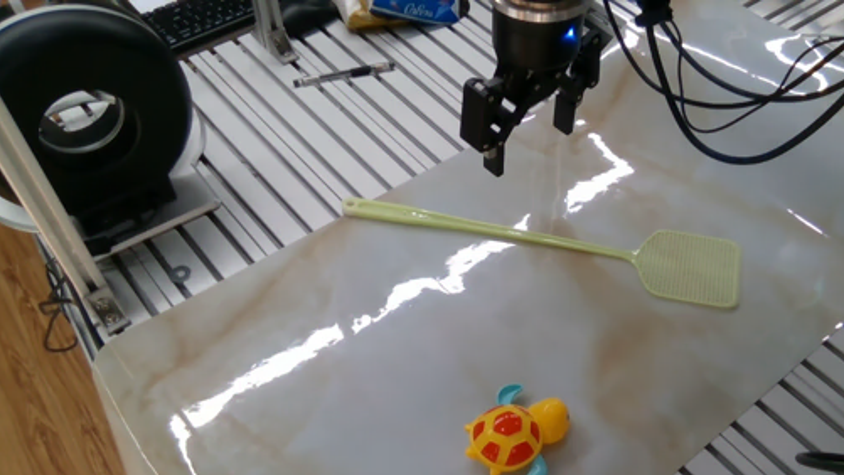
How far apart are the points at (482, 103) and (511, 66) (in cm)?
3.8
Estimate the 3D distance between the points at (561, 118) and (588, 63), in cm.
6.4
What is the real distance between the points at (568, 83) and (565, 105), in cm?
4.6
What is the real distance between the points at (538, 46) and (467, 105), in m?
0.08
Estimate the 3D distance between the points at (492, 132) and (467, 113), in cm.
3.1
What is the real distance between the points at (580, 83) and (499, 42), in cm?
11.9
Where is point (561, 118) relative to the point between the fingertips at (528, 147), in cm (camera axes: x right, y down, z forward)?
3.3, -2.9, 0.9
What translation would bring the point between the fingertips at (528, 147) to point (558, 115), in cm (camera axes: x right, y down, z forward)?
3.0, -3.3, 1.0
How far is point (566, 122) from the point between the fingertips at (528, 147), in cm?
4.6
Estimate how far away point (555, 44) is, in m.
0.62
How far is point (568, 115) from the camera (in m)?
0.74
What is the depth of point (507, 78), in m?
0.65
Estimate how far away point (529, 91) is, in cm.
66.0
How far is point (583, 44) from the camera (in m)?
0.69
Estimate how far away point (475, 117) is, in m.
0.65
